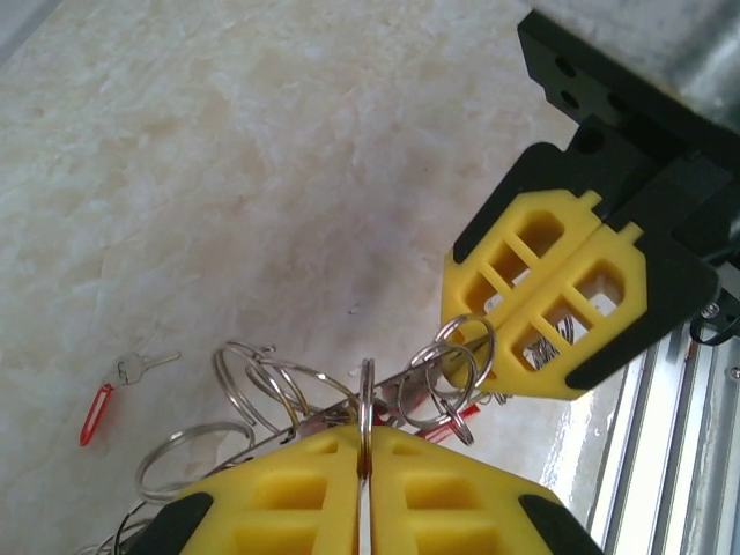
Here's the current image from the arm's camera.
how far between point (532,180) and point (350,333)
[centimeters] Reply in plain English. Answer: Straight-line distance, point (532,180) to point (350,333): 27.8 cm.
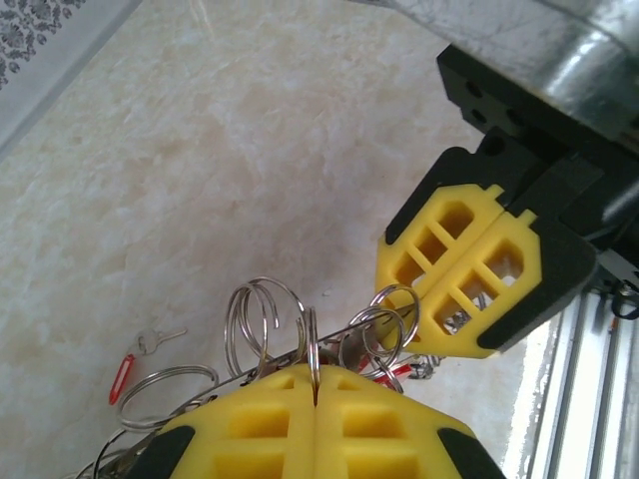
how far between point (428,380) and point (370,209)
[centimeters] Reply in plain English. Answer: Straight-line distance, point (428,380) to point (370,209): 18.8 cm.
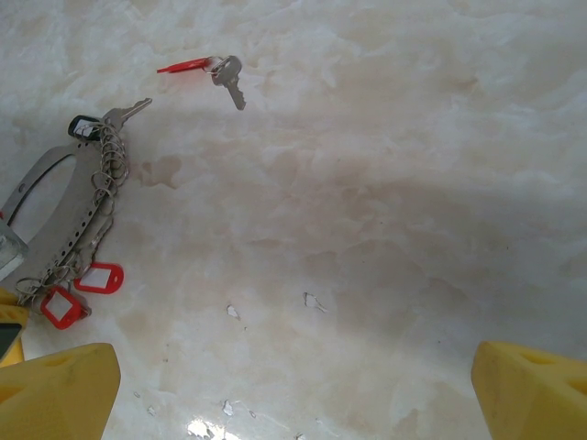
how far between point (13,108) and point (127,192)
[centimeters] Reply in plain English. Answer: Straight-line distance, point (13,108) to point (127,192): 23.2 cm.
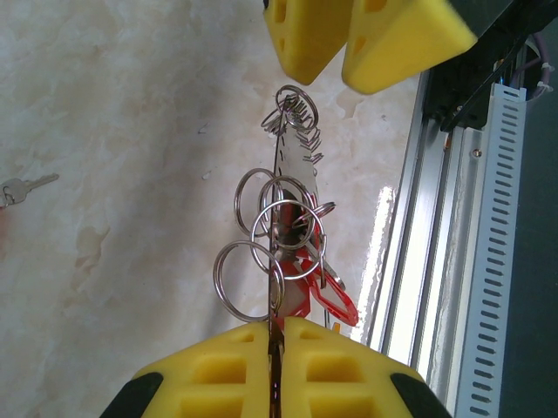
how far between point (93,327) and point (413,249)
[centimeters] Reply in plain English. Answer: Straight-line distance, point (93,327) to point (413,249): 31.2 cm.
